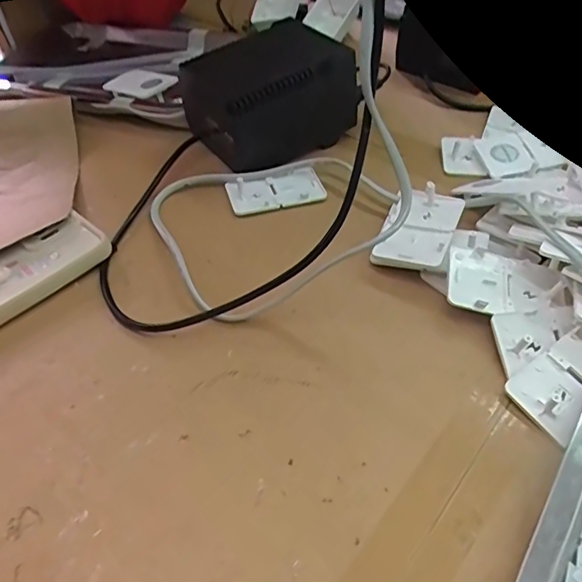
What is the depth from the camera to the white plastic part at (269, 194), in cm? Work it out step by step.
Opposite edges: (229, 201), (321, 182)
True size across the line of sight ≈ 8.6 cm
Size in the image = √((321 − 229)² + (201 − 182)²) = 94 px
Focal length ≈ 530 px
Depth = focal length × true size ÷ size in the image = 530 × 8.6 ÷ 94 = 48.5 cm
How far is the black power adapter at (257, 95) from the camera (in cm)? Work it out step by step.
Opposite edges: (187, 124), (355, 61)
True size across the line of sight ≈ 17.6 cm
Size in the image = √((355 − 187)² + (124 − 61)²) = 179 px
Depth = focal length × true size ÷ size in the image = 530 × 17.6 ÷ 179 = 52.1 cm
